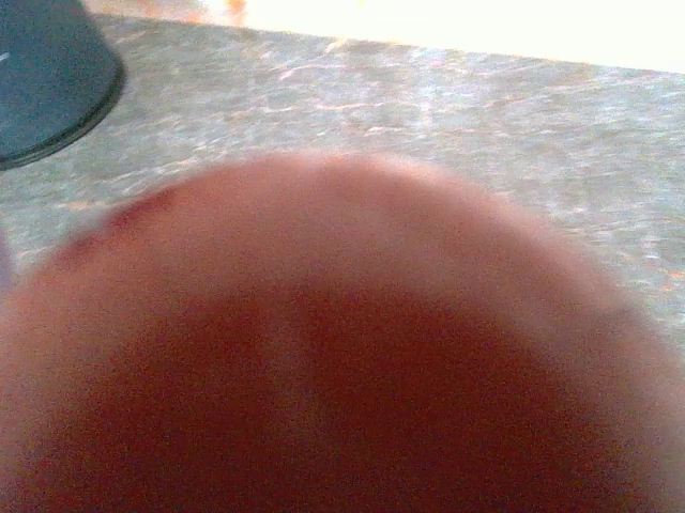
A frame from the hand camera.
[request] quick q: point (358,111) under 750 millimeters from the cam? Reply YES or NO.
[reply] YES
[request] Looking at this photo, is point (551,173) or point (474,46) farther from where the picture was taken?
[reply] point (474,46)
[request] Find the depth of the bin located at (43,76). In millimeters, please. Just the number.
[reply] 393
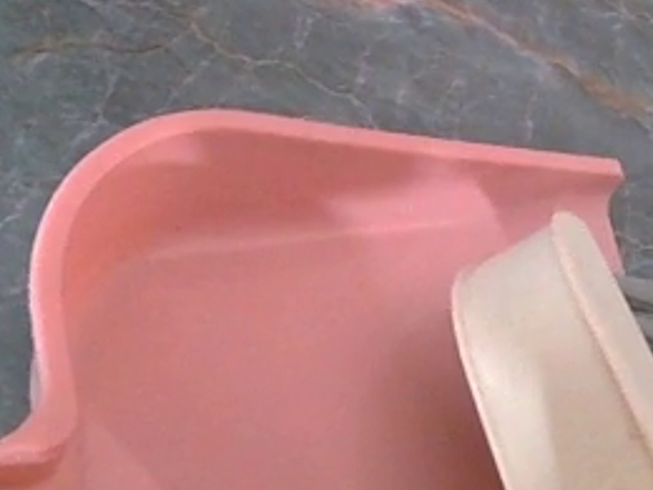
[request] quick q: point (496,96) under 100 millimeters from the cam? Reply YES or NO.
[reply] NO
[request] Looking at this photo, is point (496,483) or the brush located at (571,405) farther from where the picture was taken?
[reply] point (496,483)
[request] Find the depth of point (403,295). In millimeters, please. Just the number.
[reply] 189
